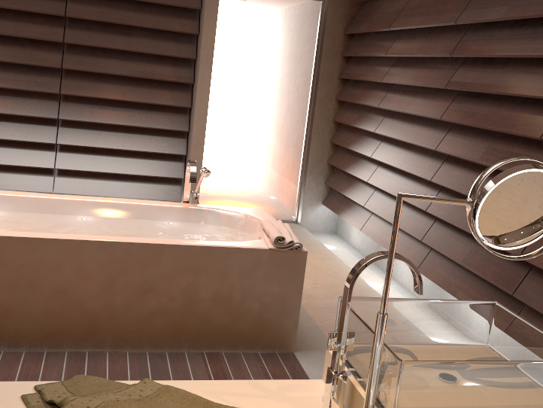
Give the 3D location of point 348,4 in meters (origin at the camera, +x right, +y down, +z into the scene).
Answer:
(0.67, -1.72, 5.68)

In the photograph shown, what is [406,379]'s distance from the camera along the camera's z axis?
1.20 meters

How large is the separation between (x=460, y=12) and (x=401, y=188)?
1218 millimetres

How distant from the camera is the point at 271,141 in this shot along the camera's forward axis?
19.1ft

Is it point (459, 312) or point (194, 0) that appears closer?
point (459, 312)

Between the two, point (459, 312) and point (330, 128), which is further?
point (330, 128)

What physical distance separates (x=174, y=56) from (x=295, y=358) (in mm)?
2940

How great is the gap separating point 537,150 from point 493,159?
291 millimetres

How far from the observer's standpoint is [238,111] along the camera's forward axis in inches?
224

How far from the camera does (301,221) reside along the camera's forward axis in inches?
236

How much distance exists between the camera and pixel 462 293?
3.65 metres

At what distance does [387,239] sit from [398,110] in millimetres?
901

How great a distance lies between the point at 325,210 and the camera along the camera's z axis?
6035 millimetres

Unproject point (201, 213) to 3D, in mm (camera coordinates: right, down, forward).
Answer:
(-391, 52, 3770)

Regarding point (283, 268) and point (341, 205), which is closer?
point (283, 268)

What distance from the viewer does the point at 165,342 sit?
3.04 m

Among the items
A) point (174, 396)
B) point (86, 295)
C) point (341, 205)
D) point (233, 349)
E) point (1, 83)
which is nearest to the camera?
point (174, 396)

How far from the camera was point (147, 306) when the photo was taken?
299cm

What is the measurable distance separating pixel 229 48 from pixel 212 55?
581 millimetres

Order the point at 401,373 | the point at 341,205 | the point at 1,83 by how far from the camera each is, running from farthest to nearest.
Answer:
the point at 341,205 → the point at 1,83 → the point at 401,373

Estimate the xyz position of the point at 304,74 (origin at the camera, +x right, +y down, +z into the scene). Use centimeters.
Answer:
(29, -112, 576)

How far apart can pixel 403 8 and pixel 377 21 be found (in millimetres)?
369

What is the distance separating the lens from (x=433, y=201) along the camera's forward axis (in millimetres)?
1151
